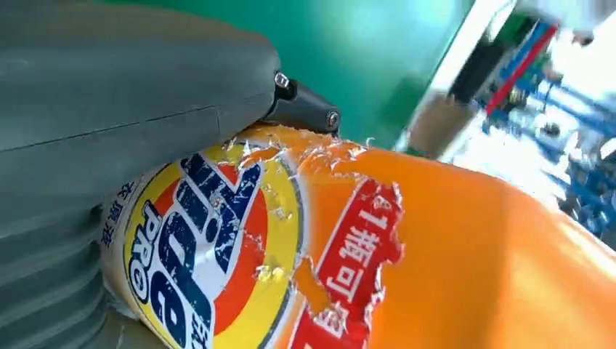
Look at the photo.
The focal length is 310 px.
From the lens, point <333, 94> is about 53 centimeters away.
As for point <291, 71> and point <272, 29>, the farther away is point <291, 71>.
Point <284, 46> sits 36 centimeters from the camera.
